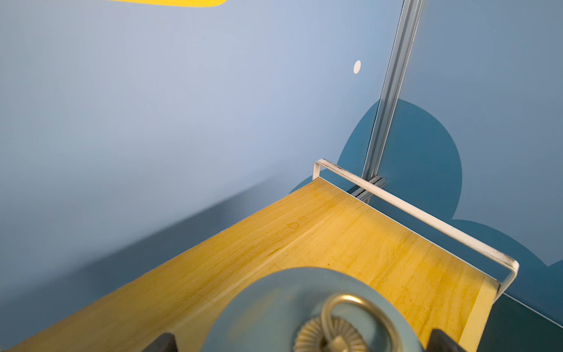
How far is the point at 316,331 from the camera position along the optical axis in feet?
0.242

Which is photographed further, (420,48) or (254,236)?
(420,48)

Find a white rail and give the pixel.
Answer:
(432, 221)

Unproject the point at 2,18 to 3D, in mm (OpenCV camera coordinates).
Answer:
(-203, -108, 211)

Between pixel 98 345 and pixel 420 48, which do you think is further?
pixel 420 48

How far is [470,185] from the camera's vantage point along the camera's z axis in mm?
590

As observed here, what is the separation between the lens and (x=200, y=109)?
1.124 feet

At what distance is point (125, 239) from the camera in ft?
1.092

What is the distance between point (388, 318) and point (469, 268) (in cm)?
18.7

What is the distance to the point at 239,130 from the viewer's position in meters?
0.398

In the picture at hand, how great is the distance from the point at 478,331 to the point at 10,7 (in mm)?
409

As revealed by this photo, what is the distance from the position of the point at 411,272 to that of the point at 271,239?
127 millimetres

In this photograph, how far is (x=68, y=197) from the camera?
0.899 ft

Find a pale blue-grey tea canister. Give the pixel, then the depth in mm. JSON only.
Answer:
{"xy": [257, 337], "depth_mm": 78}

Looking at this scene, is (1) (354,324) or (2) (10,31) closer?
(1) (354,324)

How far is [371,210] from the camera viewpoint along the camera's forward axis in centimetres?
26.8

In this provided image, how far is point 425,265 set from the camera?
21.0 cm

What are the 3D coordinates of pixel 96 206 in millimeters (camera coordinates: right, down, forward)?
(-204, 33, 296)

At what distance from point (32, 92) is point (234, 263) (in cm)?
21.5
